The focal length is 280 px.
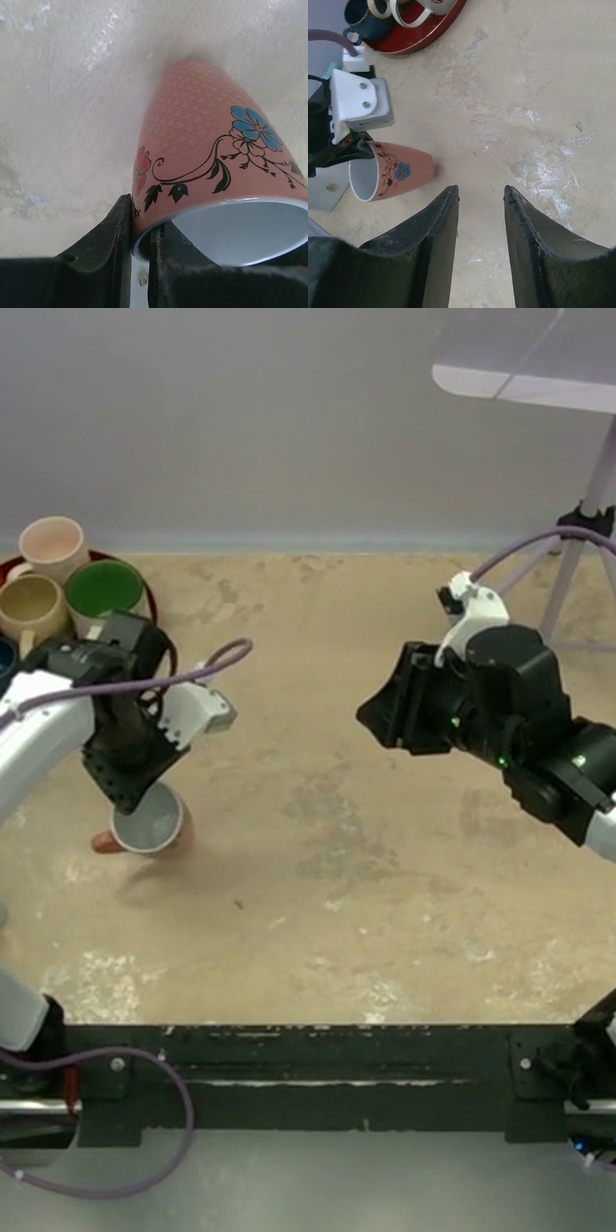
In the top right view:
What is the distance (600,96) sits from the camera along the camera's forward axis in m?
0.346

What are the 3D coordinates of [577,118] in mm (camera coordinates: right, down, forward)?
(152, -46, 357)

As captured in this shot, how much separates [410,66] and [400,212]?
27.6 centimetres

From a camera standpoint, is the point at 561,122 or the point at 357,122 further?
the point at 561,122

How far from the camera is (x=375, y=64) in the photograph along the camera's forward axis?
60.5 centimetres

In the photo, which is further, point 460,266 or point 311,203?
point 311,203

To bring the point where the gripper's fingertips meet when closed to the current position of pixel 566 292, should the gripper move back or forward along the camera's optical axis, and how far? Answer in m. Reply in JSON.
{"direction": "back", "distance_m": 0.095}

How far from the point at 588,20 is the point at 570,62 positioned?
0.061 metres

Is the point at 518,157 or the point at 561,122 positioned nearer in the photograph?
the point at 561,122

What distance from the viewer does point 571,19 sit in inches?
15.06

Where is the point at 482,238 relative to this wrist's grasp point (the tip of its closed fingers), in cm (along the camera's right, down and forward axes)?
(2.2, 9.6, 25.9)

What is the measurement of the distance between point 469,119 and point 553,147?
0.145 metres

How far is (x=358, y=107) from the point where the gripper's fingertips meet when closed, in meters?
0.163

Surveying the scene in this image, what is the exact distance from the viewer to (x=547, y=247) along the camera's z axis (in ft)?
0.226

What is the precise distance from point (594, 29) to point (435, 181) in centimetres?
32.5

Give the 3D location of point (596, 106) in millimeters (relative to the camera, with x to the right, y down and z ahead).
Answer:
(173, -61, 347)

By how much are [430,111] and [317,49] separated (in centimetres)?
36.5

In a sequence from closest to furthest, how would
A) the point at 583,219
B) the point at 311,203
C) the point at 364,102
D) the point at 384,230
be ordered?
1. the point at 364,102
2. the point at 583,219
3. the point at 384,230
4. the point at 311,203

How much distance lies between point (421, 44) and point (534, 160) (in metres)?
0.302

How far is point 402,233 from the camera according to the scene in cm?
8.3

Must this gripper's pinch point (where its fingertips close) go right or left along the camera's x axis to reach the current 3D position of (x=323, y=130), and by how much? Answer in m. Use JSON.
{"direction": "left", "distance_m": 0.154}

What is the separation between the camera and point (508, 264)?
0.379 m

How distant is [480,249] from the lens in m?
0.406

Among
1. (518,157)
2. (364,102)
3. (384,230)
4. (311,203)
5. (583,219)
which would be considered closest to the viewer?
(364,102)

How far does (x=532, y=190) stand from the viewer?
37.6 cm

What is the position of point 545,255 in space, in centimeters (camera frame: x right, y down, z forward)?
(1.9, 2.3, 6.2)

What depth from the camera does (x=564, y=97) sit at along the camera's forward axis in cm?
37.1
